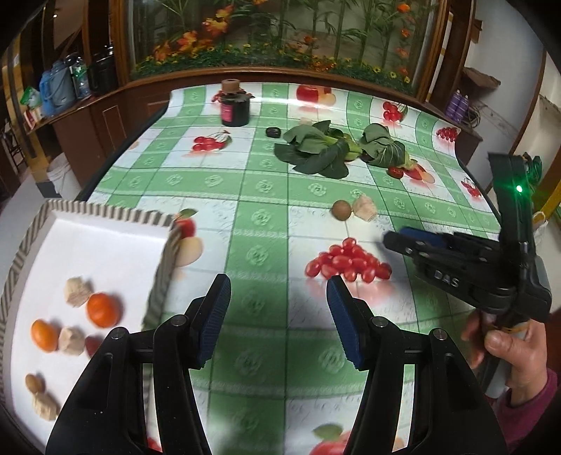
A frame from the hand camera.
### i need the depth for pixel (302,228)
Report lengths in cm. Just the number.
23.6

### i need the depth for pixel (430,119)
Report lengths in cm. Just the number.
40.4

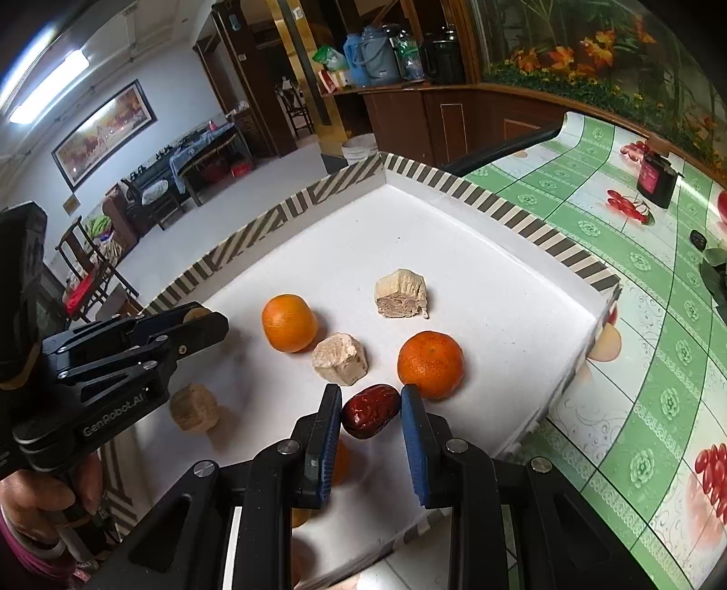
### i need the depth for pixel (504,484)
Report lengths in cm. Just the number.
6.3

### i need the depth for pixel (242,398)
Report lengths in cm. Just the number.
16.0

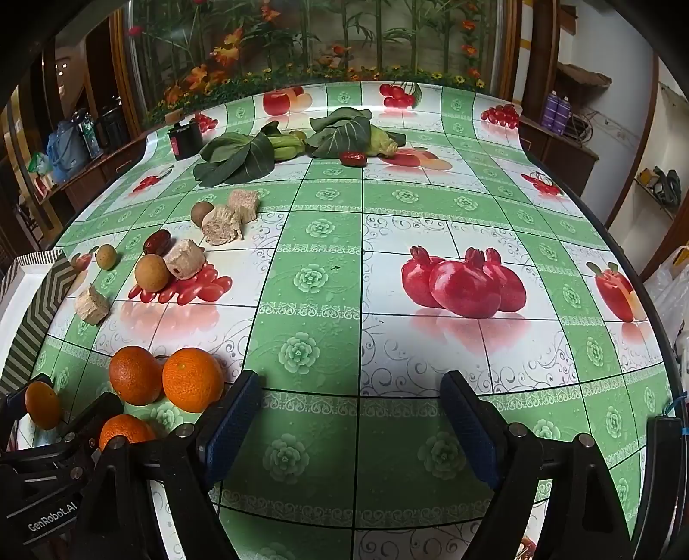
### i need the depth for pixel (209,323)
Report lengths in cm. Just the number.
14.1

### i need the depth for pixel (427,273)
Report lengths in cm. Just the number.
16.3

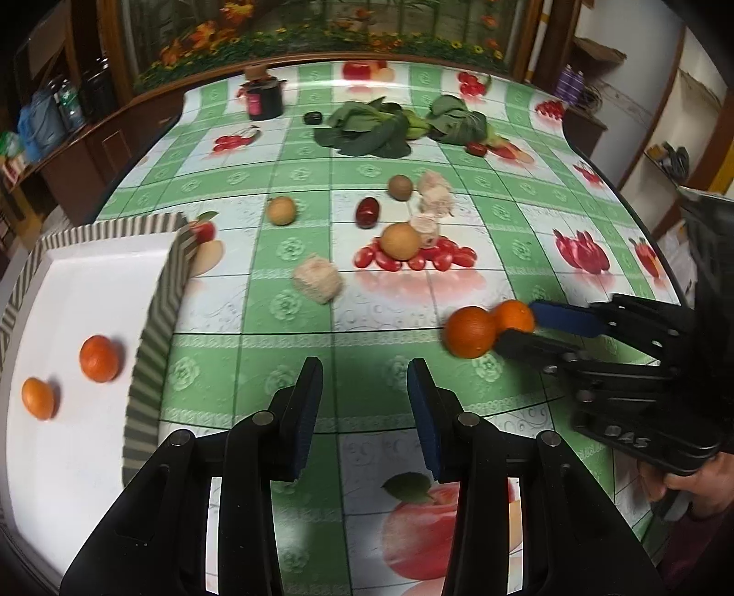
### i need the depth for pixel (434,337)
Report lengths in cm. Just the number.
17.4

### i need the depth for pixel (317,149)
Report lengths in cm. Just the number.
28.9

